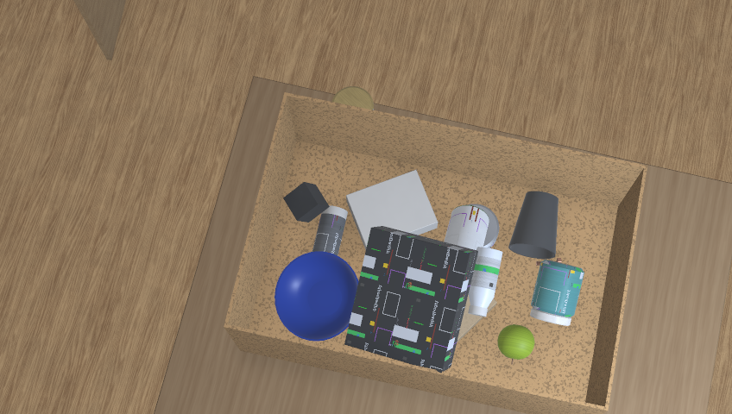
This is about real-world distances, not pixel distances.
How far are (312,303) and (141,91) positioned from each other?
4.495 ft

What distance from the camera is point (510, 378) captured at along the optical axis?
1.994 meters

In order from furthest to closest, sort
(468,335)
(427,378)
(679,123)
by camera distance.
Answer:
(679,123) > (468,335) > (427,378)

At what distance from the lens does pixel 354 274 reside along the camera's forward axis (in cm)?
194.3

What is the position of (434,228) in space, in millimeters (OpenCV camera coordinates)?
(122, 39, 2071)

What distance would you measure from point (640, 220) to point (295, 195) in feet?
2.011

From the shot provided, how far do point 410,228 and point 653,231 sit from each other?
0.434 m

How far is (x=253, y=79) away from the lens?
7.094ft

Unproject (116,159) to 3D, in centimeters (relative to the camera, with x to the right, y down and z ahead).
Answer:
(-66.6, -12.8, 312.0)

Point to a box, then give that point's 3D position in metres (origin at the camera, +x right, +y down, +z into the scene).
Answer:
(393, 206), at (0.048, -0.001, 2.043)

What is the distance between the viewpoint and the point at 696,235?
6.773 feet

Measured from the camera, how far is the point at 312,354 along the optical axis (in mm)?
1881

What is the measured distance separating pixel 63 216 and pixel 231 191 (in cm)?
112.4

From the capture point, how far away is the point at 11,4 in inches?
128.17

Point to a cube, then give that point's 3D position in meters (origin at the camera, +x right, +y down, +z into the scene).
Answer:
(306, 202), at (-0.103, -0.008, 2.006)

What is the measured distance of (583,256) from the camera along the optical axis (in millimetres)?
2053

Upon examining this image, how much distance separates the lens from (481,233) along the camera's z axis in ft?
6.435

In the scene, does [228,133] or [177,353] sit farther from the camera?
[228,133]

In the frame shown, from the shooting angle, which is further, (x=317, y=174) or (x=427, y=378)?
(x=317, y=174)
